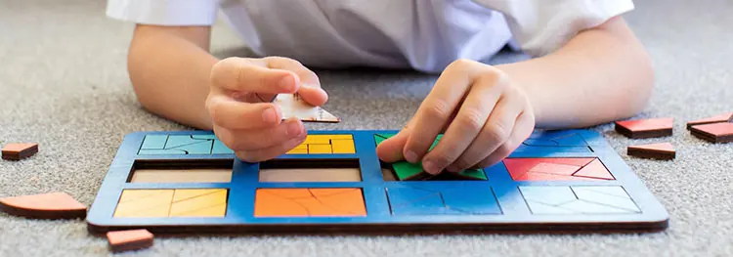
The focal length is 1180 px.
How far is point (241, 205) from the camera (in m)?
0.630
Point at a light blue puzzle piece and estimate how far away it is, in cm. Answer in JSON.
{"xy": [593, 208], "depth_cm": 63.3}
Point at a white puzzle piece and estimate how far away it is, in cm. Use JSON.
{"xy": [302, 109], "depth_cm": 66.1}
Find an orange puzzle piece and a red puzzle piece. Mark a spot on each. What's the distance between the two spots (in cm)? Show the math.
Orange puzzle piece: pixel (309, 202), depth ≈ 63.5 cm
Red puzzle piece: pixel (556, 169), depth ≈ 68.9 cm
Difference in the image plane ≈ 14.3 cm
Depth difference = 68.9 − 63.5 = 5.4 cm
Distance = √(difference in the image plane² + depth difference²) = √(14.3² + 5.4²) = 15.3 cm
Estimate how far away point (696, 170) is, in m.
0.715
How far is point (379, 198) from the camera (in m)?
0.640
